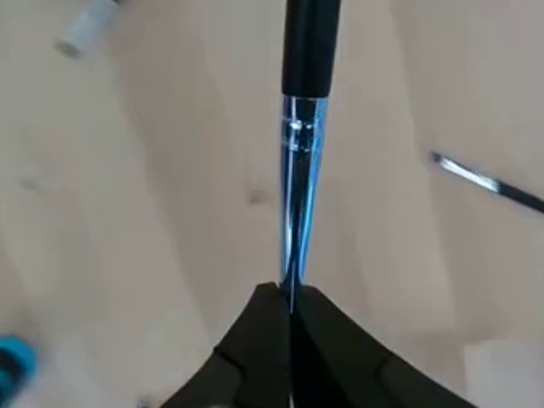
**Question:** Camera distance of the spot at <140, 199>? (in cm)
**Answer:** ~28.4 cm

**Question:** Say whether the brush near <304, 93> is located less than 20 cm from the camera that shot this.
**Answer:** Yes

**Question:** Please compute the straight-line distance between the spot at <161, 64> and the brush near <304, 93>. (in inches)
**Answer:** ~7.8 in

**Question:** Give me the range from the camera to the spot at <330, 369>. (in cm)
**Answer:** ~7.1 cm

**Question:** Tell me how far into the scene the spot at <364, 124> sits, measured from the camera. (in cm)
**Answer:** ~27.8 cm

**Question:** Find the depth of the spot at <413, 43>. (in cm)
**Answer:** ~26.9 cm

